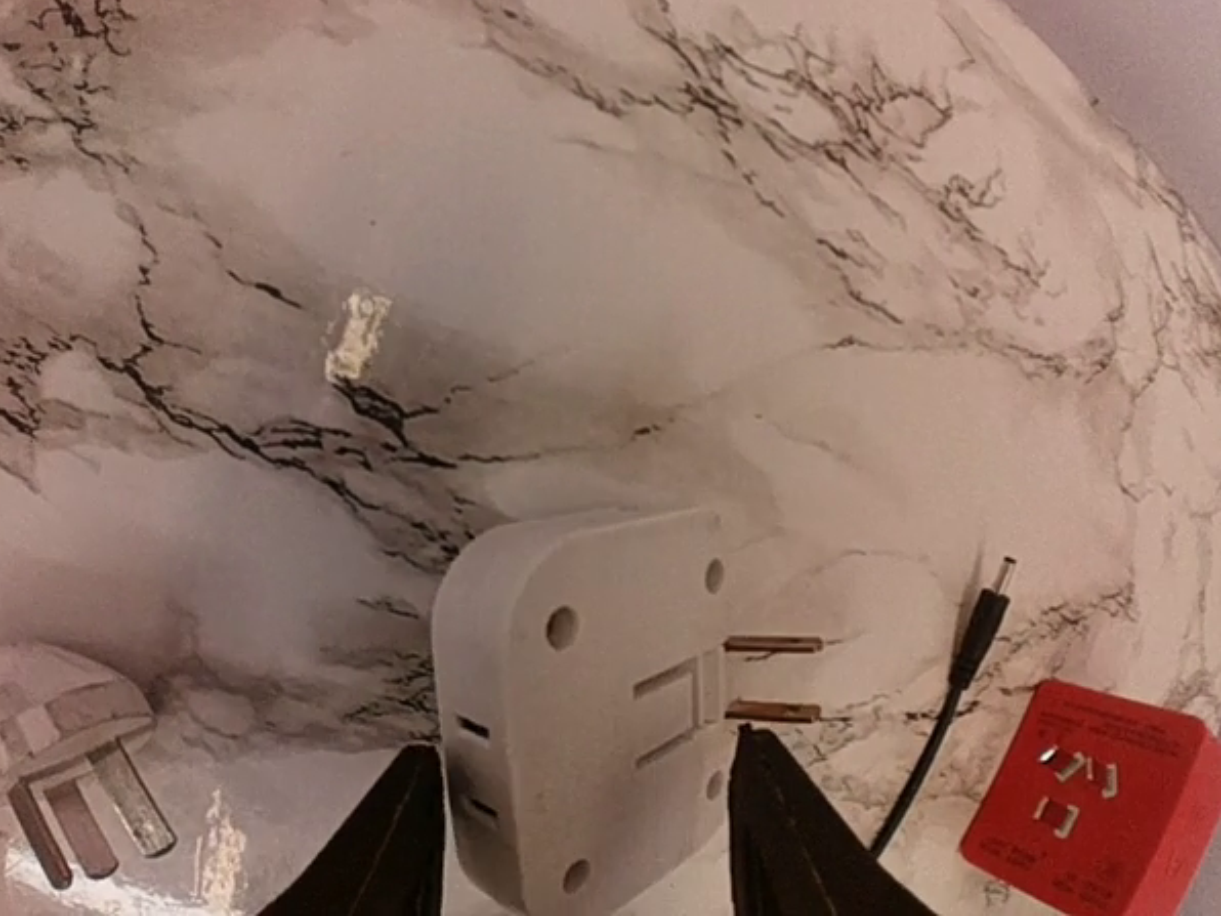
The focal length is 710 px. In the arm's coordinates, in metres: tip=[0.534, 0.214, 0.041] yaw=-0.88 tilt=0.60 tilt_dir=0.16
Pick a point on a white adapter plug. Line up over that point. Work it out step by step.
White adapter plug: pixel (37, 720)
Where the gripper would land: (581, 777)
Error right in the image ≈ -0.077 m
Error up in the image ≈ 0.010 m
Image right, in the arm's axes = (cos(yaw), sin(yaw)) = (cos(-0.88), sin(-0.88)) = (0.637, -0.771)
Image up, in the arm's axes = (-sin(yaw), cos(yaw)) = (0.771, 0.637)
Move = error right × image right + error up × image up = -0.077 × (0.637, -0.771) + 0.010 × (0.771, 0.637) = (-0.041, 0.066) m
Goal = tip + move = (0.534, 0.214) + (-0.041, 0.066) = (0.493, 0.280) m
Length of the move = √((-0.041)² + 0.066²) = 0.078 m
Lined up before the move (within 0.02 m)? 0.078 ≥ 0.02, so no
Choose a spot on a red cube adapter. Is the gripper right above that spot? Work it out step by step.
Red cube adapter: pixel (1103, 808)
Where the gripper would land: (581, 777)
Error right in the image ≈ 0.141 m
Error up in the image ≈ -0.049 m
Image right, in the arm's axes = (cos(yaw), sin(yaw)) = (cos(-0.88), sin(-0.88)) = (0.637, -0.771)
Image up, in the arm's axes = (-sin(yaw), cos(yaw)) = (0.771, 0.637)
Move = error right × image right + error up × image up = 0.141 × (0.637, -0.771) + (-0.049) × (0.771, 0.637) = (0.052, -0.140) m
Goal = tip + move = (0.534, 0.214) + (0.052, -0.140) = (0.586, 0.074) m
Length of the move = √(0.052² + (-0.140)²) = 0.149 m
Lined up (within 0.02 m)? 0.149 ≥ 0.02, so no
